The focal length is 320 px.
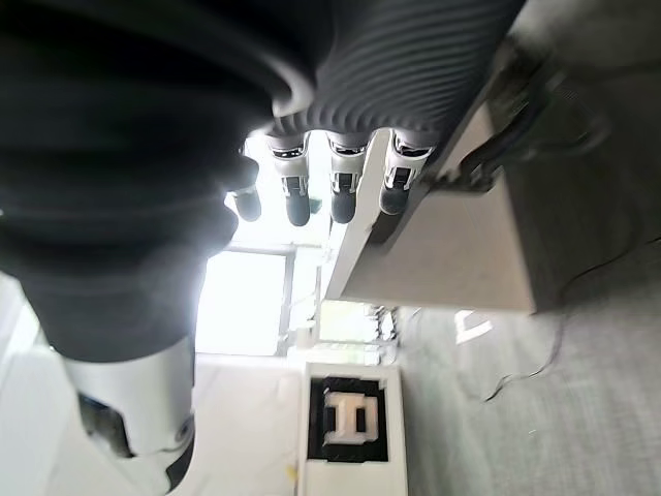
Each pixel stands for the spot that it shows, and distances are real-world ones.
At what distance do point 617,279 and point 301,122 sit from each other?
41.56 inches

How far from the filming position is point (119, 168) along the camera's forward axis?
0.049m

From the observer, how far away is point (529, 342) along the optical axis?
1.100 metres

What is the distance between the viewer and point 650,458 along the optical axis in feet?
2.281

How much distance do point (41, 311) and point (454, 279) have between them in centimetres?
114.6

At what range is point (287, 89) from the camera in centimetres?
6.6

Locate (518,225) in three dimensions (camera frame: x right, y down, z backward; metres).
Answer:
(0.731, -0.140, -1.172)

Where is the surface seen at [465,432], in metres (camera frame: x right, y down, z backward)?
(0.653, 0.730, -1.423)

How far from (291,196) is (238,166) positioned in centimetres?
10.4

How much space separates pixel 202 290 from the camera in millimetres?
72

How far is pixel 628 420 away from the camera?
755mm

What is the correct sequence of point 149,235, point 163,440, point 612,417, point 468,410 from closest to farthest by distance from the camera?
1. point 149,235
2. point 163,440
3. point 612,417
4. point 468,410

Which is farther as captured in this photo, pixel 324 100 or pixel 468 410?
pixel 468 410

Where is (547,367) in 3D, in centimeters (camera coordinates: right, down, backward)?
(72.1, 31.8, -101.2)

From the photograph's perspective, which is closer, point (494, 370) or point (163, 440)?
point (163, 440)

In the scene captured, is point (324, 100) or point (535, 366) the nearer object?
point (324, 100)

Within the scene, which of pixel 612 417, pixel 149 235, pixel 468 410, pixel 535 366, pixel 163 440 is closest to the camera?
pixel 149 235

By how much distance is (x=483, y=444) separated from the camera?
1287 millimetres

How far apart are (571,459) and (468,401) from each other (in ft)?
1.728

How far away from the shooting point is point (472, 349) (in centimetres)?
142.7

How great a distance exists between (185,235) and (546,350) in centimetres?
124.5

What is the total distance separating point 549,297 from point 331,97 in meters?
1.206

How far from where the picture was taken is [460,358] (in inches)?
59.94
